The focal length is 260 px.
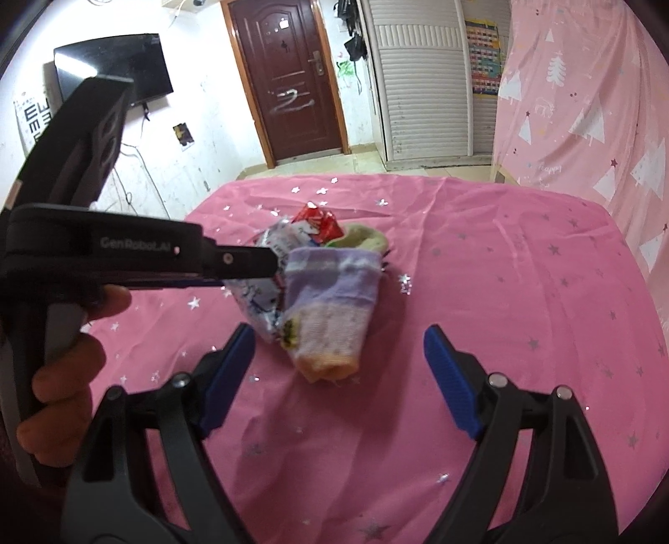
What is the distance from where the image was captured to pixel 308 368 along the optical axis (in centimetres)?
11.6

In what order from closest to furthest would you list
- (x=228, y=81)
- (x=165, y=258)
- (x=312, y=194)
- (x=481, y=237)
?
(x=165, y=258) < (x=481, y=237) < (x=312, y=194) < (x=228, y=81)

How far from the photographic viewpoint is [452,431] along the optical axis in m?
0.10

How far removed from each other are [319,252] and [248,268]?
0.132ft

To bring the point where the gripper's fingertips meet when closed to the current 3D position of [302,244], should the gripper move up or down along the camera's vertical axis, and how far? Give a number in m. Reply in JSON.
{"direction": "up", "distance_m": 0.049}

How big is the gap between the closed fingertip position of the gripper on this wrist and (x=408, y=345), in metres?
0.04

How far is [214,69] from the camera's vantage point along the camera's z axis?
5.910 ft

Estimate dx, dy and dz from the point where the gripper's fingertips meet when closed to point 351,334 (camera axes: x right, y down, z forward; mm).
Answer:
(5, -3, -11)

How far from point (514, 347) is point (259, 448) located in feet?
0.51

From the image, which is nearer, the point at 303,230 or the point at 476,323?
the point at 476,323

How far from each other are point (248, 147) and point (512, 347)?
291.3 centimetres

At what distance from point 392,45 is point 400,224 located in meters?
1.92

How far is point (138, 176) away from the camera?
1.11 m

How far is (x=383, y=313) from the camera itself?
6.39 inches

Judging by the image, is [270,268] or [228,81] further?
[228,81]

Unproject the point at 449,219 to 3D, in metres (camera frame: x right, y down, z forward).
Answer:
(0.102, -0.041, 0.221)

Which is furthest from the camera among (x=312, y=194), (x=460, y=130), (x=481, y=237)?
(x=460, y=130)

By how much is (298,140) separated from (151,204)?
171.4 centimetres

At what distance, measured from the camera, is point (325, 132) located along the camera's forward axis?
7.959 feet

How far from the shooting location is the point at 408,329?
0.491 ft

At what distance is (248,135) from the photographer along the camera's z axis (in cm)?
238.2

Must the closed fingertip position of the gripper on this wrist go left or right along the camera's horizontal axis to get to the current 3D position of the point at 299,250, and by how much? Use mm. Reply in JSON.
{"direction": "left", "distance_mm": 24}

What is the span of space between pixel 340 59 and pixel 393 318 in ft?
8.40

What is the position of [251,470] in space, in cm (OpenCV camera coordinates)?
(-4.6, 10.8, 9.6)

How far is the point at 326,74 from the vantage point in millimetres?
1995

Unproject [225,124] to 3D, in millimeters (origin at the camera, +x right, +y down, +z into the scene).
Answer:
(-1193, -1449, 2214)

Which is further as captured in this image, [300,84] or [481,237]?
[300,84]
